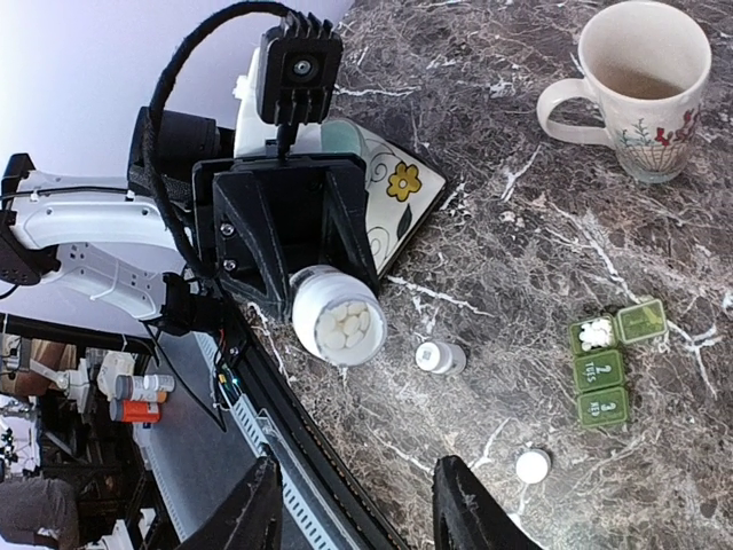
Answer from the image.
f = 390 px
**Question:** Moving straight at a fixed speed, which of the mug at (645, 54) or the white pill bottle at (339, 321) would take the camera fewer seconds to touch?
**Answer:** the white pill bottle

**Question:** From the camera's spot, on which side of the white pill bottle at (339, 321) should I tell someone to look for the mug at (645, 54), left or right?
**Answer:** right

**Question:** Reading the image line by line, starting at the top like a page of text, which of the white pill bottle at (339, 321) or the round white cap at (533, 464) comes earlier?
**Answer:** the white pill bottle

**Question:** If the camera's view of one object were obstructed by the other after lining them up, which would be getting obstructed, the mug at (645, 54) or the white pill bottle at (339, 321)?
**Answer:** the mug

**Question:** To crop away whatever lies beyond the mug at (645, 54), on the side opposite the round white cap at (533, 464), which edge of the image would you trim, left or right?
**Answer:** right

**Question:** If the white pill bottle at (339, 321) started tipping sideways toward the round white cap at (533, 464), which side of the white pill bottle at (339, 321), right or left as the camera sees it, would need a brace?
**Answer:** right

